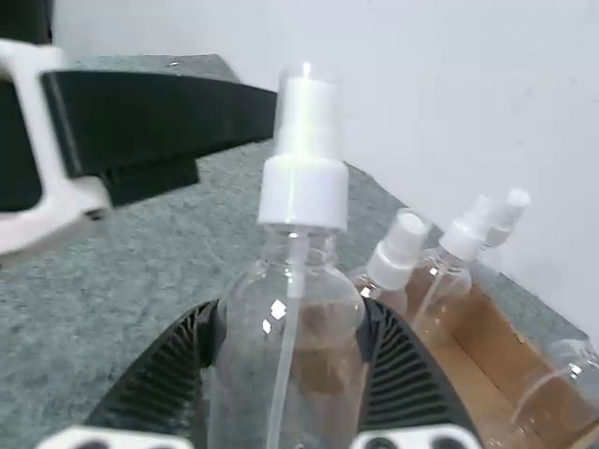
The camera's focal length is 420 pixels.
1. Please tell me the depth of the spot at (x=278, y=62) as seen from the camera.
27.9 in
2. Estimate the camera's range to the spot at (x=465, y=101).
20.5 in
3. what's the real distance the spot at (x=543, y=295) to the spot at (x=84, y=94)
22.3 in
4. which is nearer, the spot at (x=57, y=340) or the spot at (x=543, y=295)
The spot at (x=57, y=340)
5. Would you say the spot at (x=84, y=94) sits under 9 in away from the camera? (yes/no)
Yes
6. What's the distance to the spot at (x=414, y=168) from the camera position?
23.5 in
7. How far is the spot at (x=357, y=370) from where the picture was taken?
4.6 in
